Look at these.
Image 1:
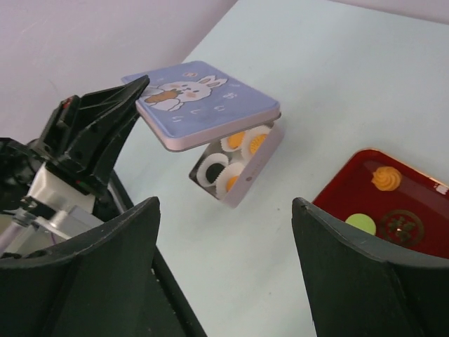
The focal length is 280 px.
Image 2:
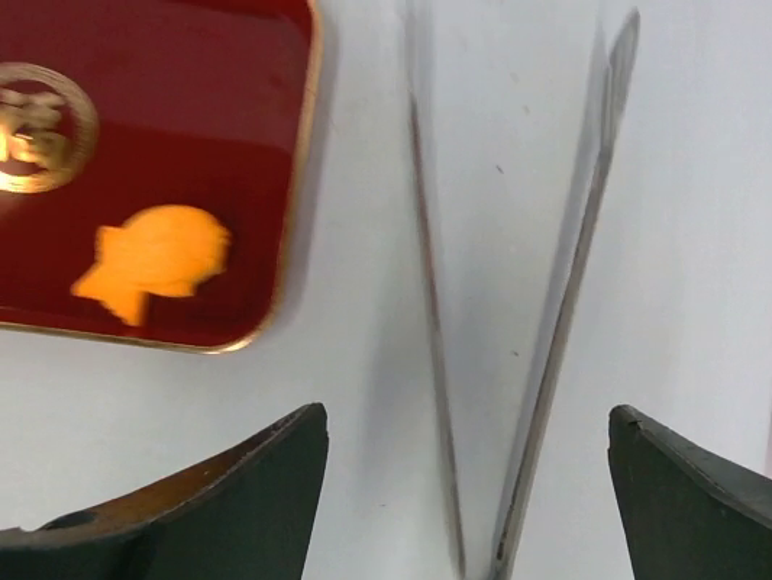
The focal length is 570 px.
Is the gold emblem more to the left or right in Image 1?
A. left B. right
B
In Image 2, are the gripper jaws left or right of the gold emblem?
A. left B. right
B
